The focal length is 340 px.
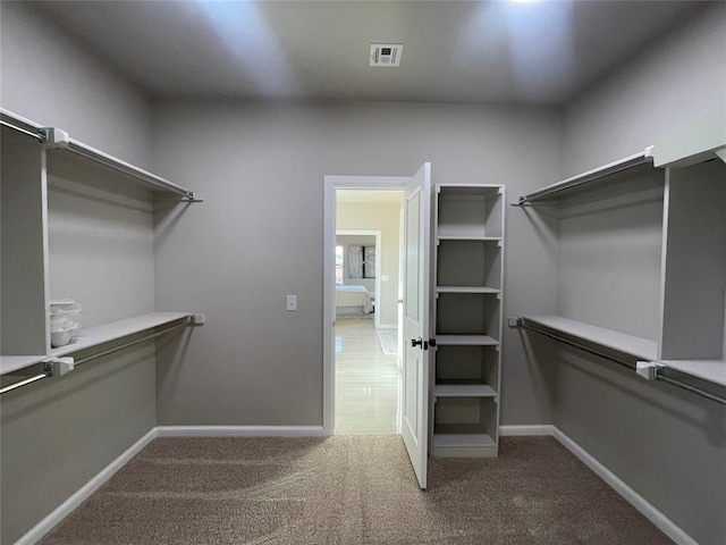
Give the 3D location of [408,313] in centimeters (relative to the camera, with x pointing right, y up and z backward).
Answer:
(36, -32, -263)

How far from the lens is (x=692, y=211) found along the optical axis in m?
1.48

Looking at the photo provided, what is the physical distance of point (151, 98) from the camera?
261 centimetres

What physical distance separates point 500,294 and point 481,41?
1.58m

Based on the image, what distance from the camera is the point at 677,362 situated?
1477 mm

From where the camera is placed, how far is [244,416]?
2.72 meters

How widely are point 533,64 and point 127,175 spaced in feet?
8.63

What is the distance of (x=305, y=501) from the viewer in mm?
2004

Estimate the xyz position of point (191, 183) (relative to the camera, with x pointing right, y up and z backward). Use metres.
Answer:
(-1.35, 0.70, -2.65)

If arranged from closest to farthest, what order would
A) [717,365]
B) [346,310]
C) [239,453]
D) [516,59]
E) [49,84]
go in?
[717,365] → [49,84] → [516,59] → [239,453] → [346,310]

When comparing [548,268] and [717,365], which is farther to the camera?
[548,268]

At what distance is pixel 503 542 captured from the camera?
1.72 meters

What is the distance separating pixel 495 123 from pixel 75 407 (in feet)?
11.2

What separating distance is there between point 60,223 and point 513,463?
321 centimetres

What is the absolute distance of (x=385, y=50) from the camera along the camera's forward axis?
1979 mm

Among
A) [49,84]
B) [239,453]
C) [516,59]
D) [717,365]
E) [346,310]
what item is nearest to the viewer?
[717,365]

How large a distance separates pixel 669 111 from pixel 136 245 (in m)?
3.42

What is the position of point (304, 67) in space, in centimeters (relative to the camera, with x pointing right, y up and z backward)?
(-38, 133, -219)

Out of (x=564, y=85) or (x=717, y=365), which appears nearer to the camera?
(x=717, y=365)

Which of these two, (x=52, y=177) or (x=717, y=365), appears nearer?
(x=717, y=365)

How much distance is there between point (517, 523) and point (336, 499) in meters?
1.02

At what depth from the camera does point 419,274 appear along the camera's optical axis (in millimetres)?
2227

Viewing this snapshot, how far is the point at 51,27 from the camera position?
1.77 meters
